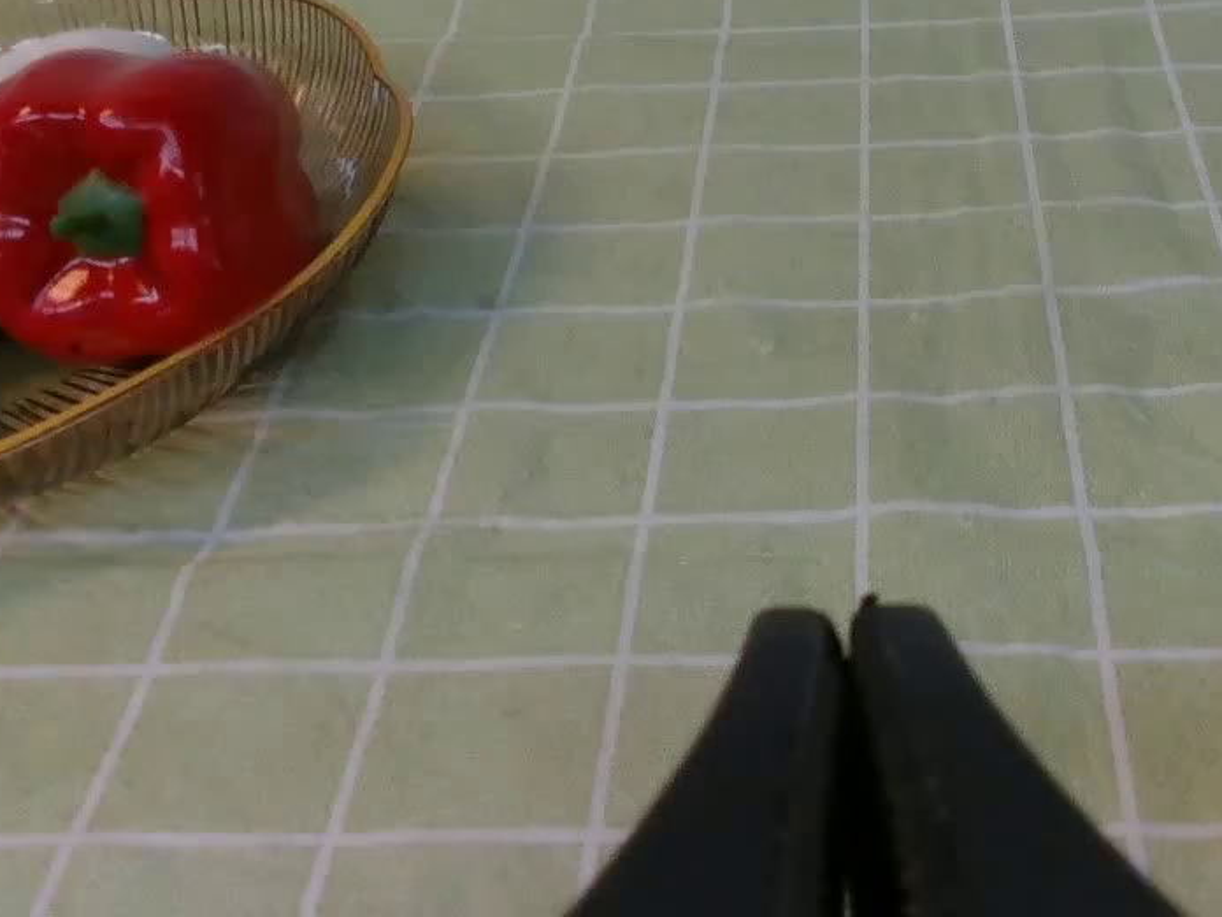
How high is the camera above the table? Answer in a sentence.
The camera is at 25.1cm.
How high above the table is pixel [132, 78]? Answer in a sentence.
Its height is 9.0cm.
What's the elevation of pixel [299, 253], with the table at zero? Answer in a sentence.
Its height is 4.5cm.
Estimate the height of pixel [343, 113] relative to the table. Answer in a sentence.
Its height is 3.9cm.
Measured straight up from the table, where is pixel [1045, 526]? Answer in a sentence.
It's 0.0cm up.
